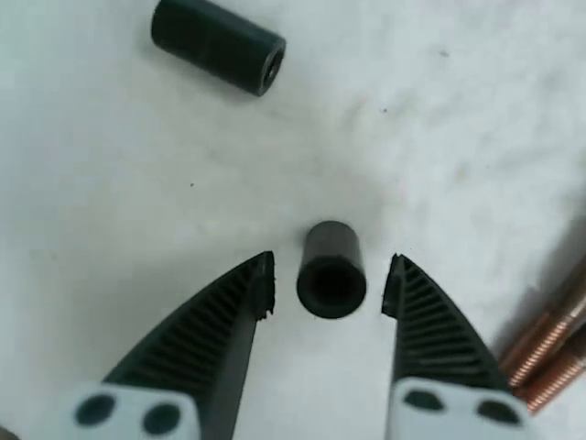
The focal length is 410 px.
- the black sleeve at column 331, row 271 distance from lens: 13.2 cm
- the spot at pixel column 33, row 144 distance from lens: 16.5 cm
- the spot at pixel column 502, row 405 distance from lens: 7.6 cm
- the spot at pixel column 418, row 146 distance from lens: 15.2 cm
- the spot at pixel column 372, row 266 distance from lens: 16.5 cm
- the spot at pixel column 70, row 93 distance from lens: 16.1 cm
